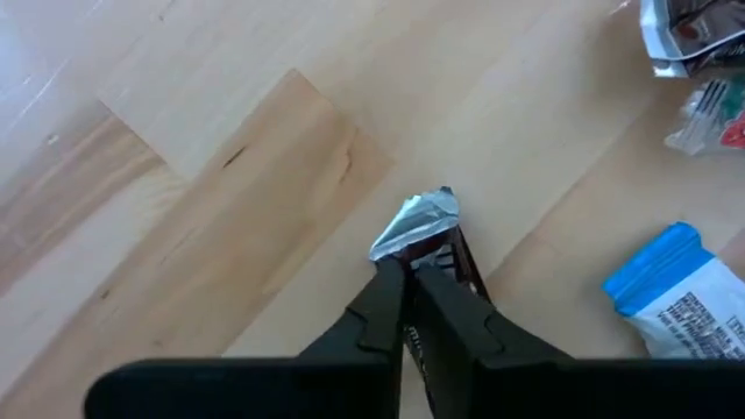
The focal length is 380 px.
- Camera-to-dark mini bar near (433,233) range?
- Looks like 0.11 meters.
